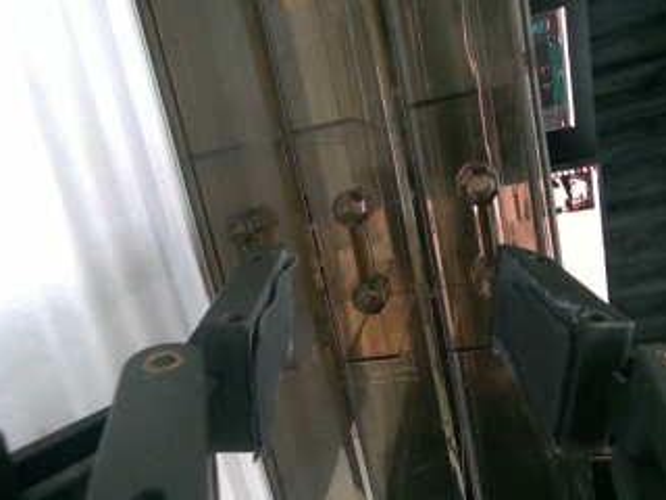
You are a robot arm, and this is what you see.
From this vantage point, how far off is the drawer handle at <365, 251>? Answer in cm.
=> About 13 centimetres
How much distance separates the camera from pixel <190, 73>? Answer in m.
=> About 0.13 metres
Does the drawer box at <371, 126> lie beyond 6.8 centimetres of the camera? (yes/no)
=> Yes
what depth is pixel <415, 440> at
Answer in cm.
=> About 13 centimetres
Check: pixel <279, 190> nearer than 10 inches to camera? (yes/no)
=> Yes
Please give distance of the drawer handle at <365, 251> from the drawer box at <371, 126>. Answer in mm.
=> About 35 millimetres
